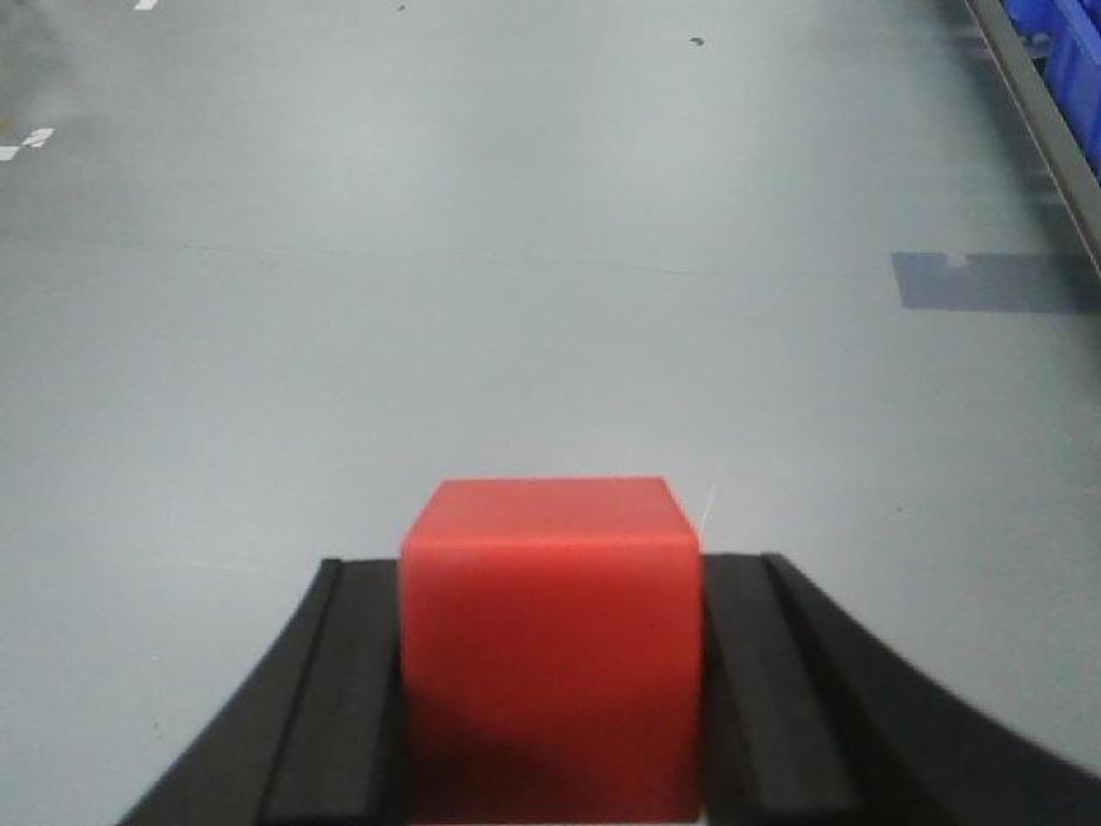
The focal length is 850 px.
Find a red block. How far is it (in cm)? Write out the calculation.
Position in the image: (553, 594)
Endpoints: (403, 650), (701, 650)
Span in pixels = 701 - 403 = 298 px
Real span ≈ 3.1 cm
Depth = focal length × real span / span in pixels = 850 × 3.1 / 298 = 8.8 cm
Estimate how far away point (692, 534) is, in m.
0.090
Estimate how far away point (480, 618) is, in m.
0.087
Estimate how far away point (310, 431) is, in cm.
137.9
